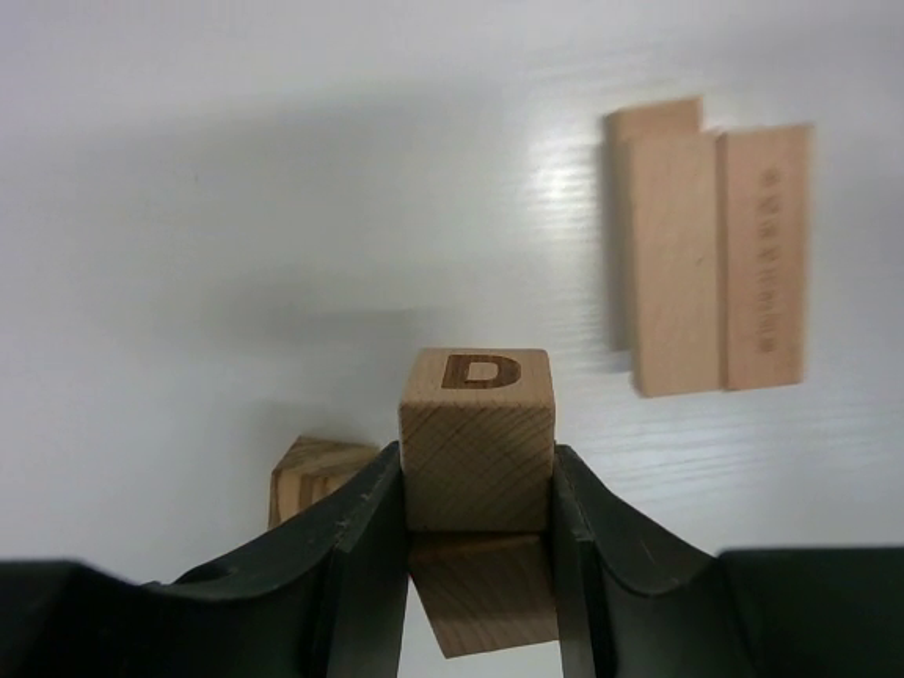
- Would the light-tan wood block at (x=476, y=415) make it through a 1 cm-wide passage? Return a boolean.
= False
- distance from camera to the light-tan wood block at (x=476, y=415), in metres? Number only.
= 0.115
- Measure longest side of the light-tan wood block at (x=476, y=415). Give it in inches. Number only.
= 1.6
